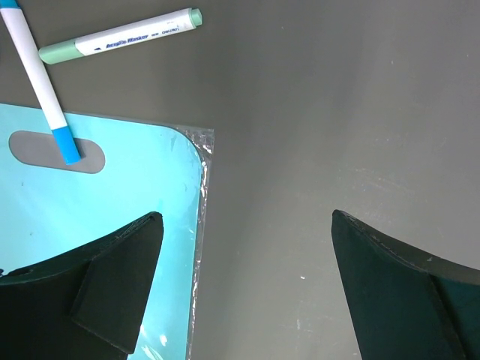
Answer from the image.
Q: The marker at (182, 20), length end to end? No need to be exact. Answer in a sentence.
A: The longest measurement of the marker at (182, 20) is around 5 inches.
